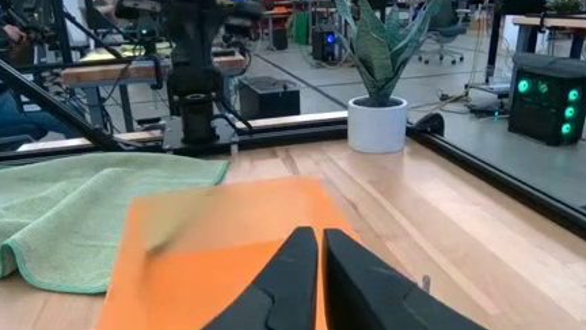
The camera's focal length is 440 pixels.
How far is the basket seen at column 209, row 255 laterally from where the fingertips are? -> Measured sideways from the fingers, the position of the basket seen at column 209, row 255 is 3.1 in left.
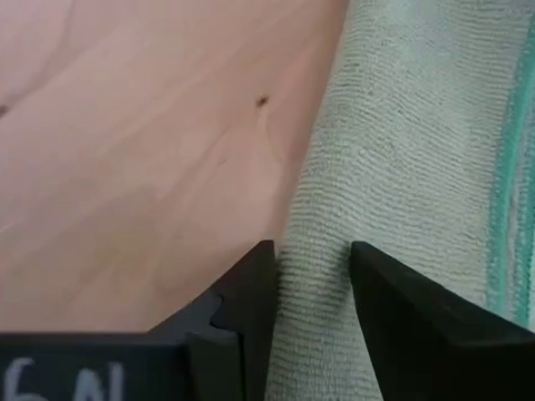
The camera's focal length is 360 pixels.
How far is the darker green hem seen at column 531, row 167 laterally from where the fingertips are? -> Measured sideways from the fingers, the position of the darker green hem seen at column 531, row 167 is 3.8 in right.
